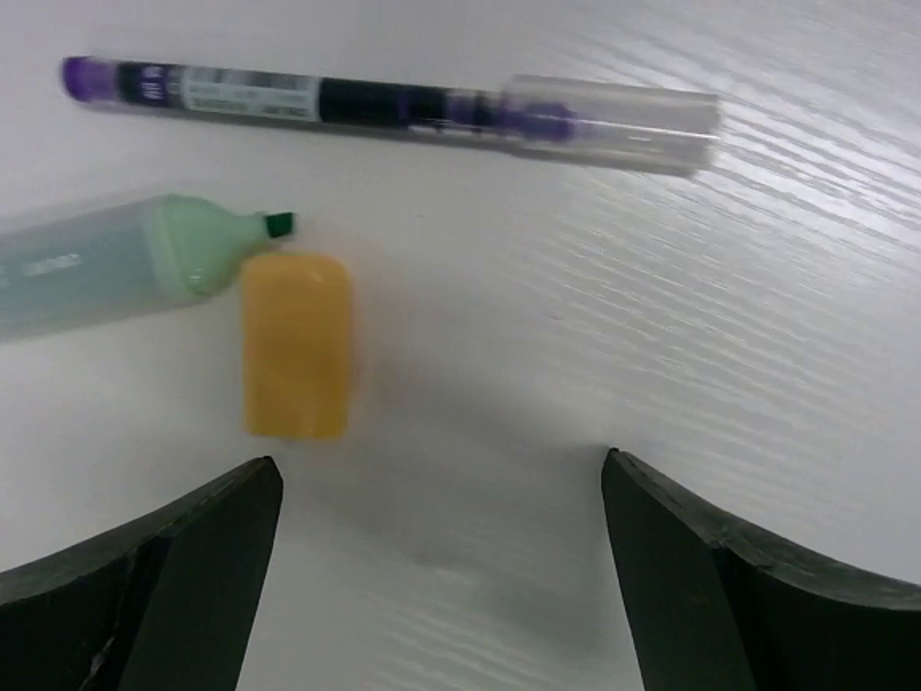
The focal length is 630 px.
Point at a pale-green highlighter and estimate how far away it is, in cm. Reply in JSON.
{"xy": [107, 272], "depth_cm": 13.7}
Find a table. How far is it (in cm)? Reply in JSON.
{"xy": [442, 471], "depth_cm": 15.3}
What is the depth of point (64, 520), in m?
0.17
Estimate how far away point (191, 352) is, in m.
0.15
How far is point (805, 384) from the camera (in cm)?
14.1
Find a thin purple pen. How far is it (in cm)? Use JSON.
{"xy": [379, 109], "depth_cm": 13.0}
